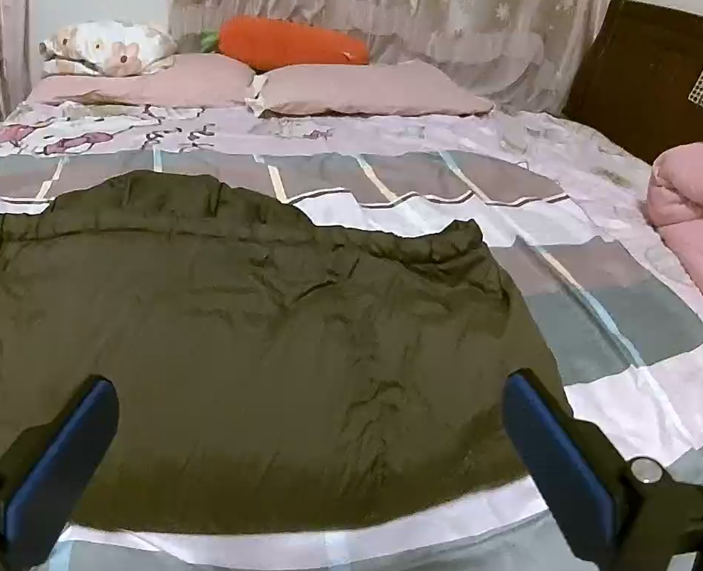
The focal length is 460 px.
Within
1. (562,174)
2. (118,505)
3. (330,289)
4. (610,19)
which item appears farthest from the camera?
(610,19)

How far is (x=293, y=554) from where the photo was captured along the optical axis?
0.277 meters

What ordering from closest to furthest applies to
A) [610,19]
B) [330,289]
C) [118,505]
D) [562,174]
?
[118,505] → [330,289] → [562,174] → [610,19]

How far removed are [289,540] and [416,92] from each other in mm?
1254

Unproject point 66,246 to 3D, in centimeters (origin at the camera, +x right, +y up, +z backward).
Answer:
(-20.7, 2.5, -28.8)

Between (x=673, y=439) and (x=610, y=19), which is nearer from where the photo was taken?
(x=673, y=439)

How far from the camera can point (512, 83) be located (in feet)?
5.010

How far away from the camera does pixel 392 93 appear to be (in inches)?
48.25

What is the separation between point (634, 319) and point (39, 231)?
0.682 meters

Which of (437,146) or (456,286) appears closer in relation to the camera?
(456,286)

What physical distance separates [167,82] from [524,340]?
1148mm

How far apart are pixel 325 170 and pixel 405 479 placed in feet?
2.118

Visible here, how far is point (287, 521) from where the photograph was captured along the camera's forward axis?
27.7 centimetres

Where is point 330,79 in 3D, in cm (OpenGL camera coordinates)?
(-5.3, 57.4, -119.3)

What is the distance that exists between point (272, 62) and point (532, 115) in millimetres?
926

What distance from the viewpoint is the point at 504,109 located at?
4.864 feet

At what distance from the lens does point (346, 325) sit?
1.006 feet

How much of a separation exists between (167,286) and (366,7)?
1.433 metres

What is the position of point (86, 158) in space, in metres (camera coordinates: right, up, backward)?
(-0.507, 0.238, -0.752)

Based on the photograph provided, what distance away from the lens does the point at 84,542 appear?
0.821ft

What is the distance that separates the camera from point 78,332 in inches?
9.81

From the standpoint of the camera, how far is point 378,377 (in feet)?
0.956

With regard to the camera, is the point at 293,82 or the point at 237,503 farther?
the point at 293,82
